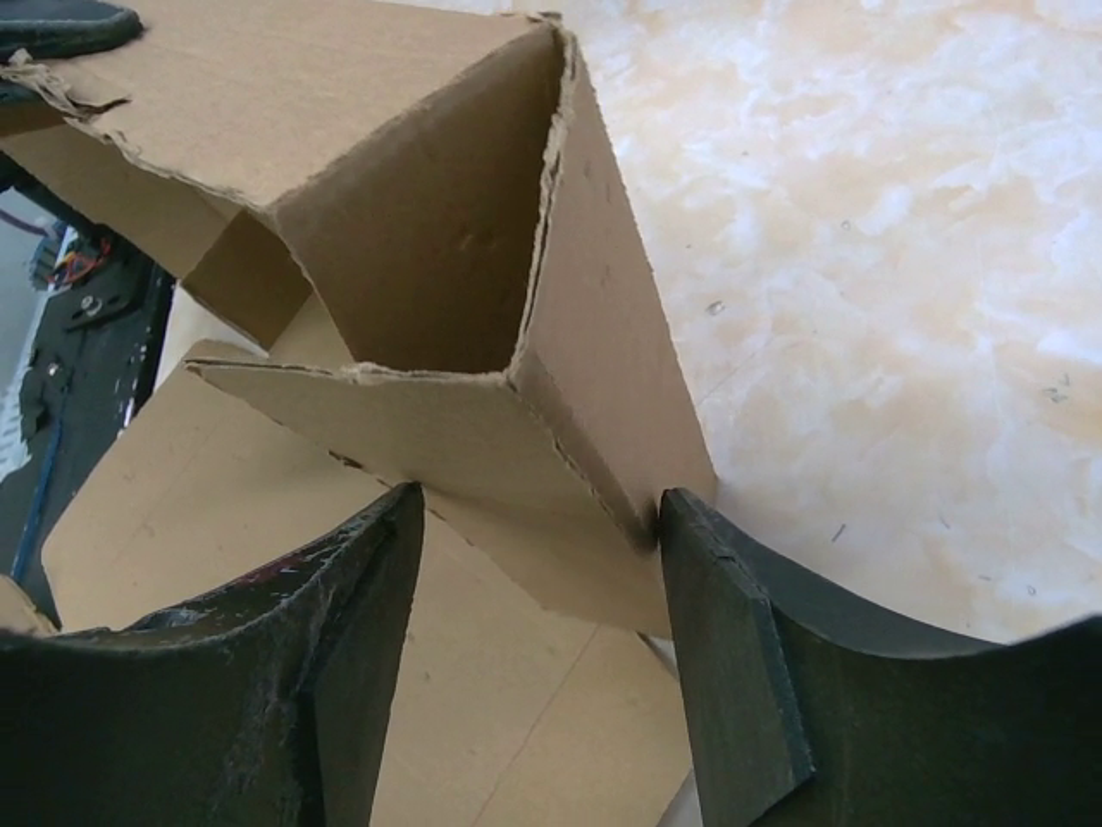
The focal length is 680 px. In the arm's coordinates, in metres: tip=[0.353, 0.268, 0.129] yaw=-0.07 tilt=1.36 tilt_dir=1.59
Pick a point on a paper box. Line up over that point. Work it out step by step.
Paper box: at (388, 176)
Spot straight below the gripper: (534, 510)
Gap right in the image ≈ 0.007 m (measured parallel to the ground, though from here the point appears left of the landing spot)
Gap up in the image ≈ 0.024 m
Image right, in the arm's axes = (cos(yaw), sin(yaw)) = (cos(-0.07), sin(-0.07)) = (0.998, -0.070)
Image up, in the arm's axes = (-sin(yaw), cos(yaw)) = (0.070, 0.998)
Move = gap right * image right + gap up * image up = 0.007 * (0.998, -0.070) + 0.024 * (0.070, 0.998) = (0.009, 0.023) m
Target = tip + move = (0.353, 0.268) + (0.009, 0.023) = (0.362, 0.291) m
Length of the move = sqrt(0.009^2 + 0.023^2) = 0.025 m
Lined up before the move (within 0.02 m)? 0.025 >= 0.02, so no
